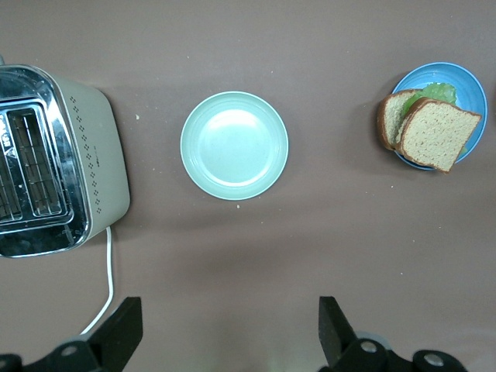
[request] If the image were mirrored left to right before planning, on which side, right or left, would the toaster appear?
[reply] right
[request] In a selfie-style mirrored version of this photo, is the toaster on the left side?
[reply] no
